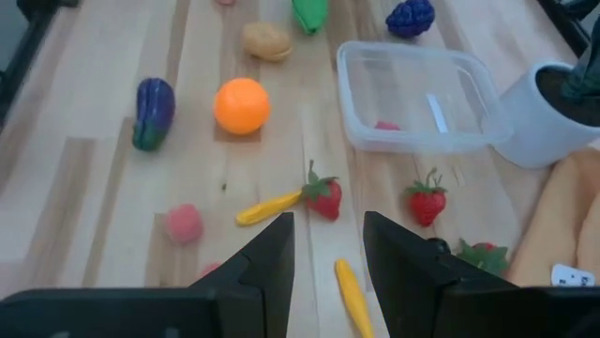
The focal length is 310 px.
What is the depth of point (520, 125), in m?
0.322
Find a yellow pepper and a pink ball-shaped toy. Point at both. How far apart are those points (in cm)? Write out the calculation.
Yellow pepper: pixel (263, 210), depth ~ 26.6 cm
Pink ball-shaped toy: pixel (184, 221), depth ~ 23.7 cm
Gap across the image ~ 5.9 cm
Depth gap = 26.6 - 23.7 = 2.9 cm
Distance = sqrt(gap across the image**2 + depth gap**2) = sqrt(5.9**2 + 2.9**2) = 6.6 cm
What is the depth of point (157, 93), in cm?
27.8
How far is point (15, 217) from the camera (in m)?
0.239
